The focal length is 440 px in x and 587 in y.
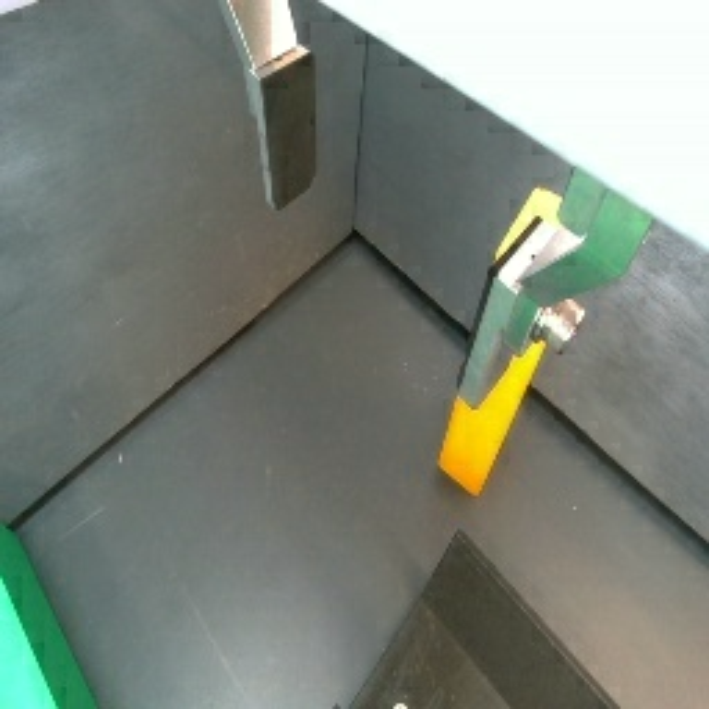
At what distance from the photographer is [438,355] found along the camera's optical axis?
1.163ft

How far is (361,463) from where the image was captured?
309 millimetres

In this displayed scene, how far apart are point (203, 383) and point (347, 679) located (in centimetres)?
19.1

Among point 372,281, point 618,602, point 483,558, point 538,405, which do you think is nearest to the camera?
point 483,558

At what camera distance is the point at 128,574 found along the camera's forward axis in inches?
10.70

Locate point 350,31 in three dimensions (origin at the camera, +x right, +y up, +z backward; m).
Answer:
(0.004, 0.224, -0.395)

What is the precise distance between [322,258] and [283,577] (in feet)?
0.72

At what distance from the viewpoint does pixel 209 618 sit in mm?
261

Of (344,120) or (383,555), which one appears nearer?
(383,555)

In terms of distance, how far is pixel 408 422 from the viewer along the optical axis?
32.5 cm

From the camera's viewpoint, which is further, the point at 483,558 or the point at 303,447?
the point at 303,447

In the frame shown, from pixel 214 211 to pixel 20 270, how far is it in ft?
0.43

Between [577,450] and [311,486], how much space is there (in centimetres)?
19.4

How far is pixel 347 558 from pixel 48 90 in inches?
11.84

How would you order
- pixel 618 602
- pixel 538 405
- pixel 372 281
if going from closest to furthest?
pixel 618 602, pixel 538 405, pixel 372 281

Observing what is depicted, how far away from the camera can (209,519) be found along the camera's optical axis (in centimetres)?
28.9

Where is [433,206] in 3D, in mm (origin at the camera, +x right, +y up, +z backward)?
(75, 98, -373)

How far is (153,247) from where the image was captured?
0.32 m

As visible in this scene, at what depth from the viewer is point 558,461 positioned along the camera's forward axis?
31.1 cm

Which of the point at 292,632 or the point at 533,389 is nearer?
the point at 292,632

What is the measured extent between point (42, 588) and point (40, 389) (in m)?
0.10

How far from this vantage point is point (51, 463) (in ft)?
0.95

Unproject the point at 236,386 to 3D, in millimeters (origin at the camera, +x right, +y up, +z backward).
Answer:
(-85, -17, -339)
